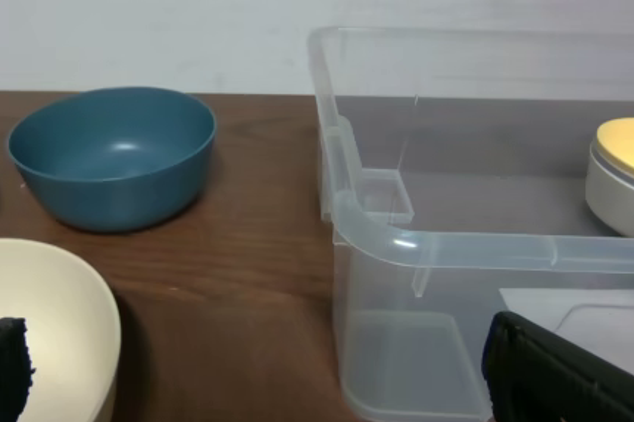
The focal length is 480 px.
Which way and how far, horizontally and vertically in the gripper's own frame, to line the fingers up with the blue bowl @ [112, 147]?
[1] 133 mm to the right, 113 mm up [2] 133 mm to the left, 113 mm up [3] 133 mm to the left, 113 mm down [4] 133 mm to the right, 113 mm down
[3] 133 mm to the left, 113 mm down
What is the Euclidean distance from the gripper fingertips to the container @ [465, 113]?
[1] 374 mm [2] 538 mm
[1] 374 mm
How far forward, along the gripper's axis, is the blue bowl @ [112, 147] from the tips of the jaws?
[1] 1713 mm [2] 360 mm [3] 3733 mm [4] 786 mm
[2] 360 mm
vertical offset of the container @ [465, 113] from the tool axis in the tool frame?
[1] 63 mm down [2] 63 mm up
[1] 63 mm down
